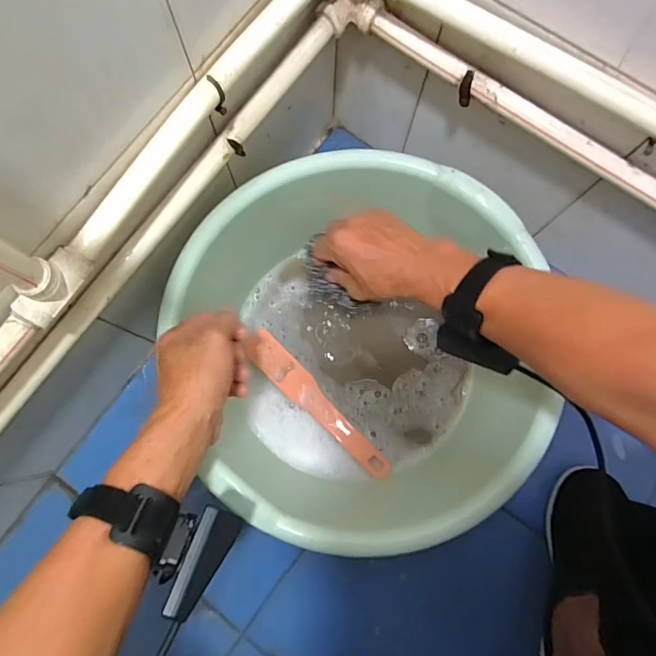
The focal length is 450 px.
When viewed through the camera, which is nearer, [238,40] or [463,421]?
[238,40]

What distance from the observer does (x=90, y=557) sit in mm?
252

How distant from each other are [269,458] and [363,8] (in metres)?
0.469

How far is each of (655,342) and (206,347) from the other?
0.923 ft

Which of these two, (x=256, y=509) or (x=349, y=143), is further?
(x=349, y=143)

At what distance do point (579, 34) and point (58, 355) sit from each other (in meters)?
0.482

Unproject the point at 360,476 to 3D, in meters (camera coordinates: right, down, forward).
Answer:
(0.038, 0.172, 0.527)

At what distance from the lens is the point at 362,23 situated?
42.1cm

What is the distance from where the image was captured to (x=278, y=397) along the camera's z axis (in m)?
0.542

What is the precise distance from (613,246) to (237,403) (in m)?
0.475

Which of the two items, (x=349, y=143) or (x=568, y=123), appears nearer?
(x=568, y=123)

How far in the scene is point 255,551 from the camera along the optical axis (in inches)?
21.46

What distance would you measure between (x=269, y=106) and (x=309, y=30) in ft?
0.260

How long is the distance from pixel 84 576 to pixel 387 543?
0.246 metres

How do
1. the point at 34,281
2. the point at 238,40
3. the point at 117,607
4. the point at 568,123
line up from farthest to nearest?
1. the point at 568,123
2. the point at 238,40
3. the point at 34,281
4. the point at 117,607

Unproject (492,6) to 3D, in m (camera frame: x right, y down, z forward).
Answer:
(0.131, -0.255, 0.364)

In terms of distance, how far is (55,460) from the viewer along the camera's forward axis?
541 millimetres

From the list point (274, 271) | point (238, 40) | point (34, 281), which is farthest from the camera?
point (274, 271)

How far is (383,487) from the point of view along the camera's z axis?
20.33 inches

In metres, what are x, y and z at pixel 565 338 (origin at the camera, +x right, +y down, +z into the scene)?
(0.143, 0.006, 0.277)

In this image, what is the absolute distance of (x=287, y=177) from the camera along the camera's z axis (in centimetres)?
45.5

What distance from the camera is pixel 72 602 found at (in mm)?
237

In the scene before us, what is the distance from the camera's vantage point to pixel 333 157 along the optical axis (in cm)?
45.5
